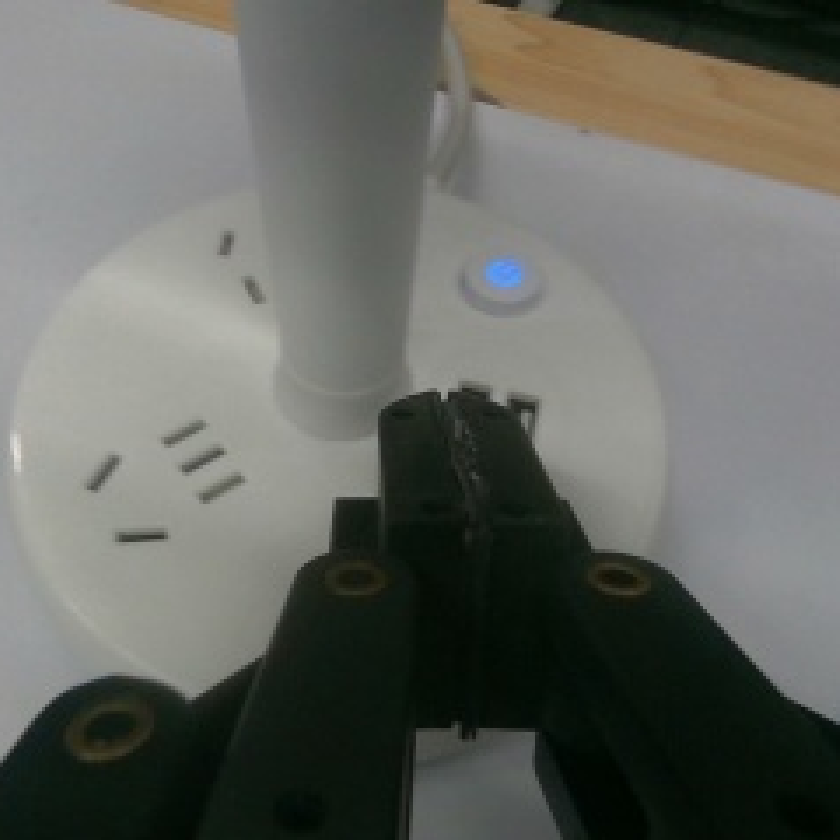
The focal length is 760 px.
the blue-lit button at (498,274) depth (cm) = 15
